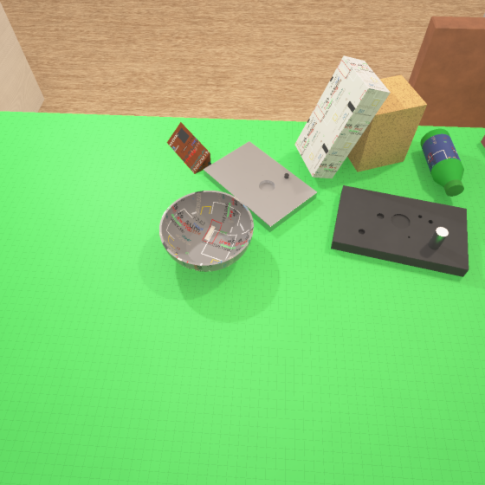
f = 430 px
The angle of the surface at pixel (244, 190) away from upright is 90°.
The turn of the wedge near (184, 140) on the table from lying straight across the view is 55°.
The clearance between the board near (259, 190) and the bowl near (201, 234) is 3.3 centimetres.
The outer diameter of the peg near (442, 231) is 1.8 centimetres.
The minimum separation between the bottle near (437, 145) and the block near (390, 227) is 2.8 centimetres.
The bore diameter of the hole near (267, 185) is 3.0 centimetres.
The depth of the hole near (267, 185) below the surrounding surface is 0.7 centimetres.
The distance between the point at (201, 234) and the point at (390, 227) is 32.0 centimetres.
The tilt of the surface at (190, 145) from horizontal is 42°.
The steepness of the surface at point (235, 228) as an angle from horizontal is 45°.
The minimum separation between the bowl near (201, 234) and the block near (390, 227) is 13.4 centimetres.
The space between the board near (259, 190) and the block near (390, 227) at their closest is 4.2 centimetres.
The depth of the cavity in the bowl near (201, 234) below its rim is 5.6 centimetres.
